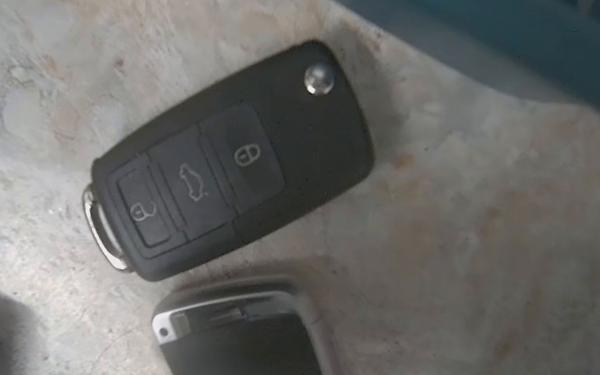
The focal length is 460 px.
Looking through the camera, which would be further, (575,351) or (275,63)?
(575,351)

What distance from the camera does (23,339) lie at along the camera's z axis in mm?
126

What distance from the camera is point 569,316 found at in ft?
0.41

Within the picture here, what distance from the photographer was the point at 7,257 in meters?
0.12

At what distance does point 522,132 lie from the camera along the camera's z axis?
4.70 inches

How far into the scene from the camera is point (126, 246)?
10.8cm

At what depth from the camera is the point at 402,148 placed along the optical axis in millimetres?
120

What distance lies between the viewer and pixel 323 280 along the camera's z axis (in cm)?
12.4

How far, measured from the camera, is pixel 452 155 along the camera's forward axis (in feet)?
0.39

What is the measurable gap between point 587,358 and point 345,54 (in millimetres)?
99

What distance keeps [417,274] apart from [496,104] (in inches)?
1.75

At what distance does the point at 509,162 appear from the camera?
120 mm

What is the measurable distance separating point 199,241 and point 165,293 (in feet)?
0.09

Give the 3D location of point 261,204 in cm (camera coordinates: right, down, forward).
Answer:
(-0.9, 0.4, 10.5)

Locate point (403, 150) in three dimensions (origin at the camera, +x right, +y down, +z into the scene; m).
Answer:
(0.026, -0.008, 0.120)

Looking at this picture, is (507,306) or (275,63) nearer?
(275,63)

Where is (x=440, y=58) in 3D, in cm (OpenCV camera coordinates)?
(3.3, -2.8, 11.5)

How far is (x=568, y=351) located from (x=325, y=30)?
10.2 cm

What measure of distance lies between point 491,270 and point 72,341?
0.12 m

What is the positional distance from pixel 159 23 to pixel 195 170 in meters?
0.04

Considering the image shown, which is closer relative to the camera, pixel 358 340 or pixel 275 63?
pixel 275 63
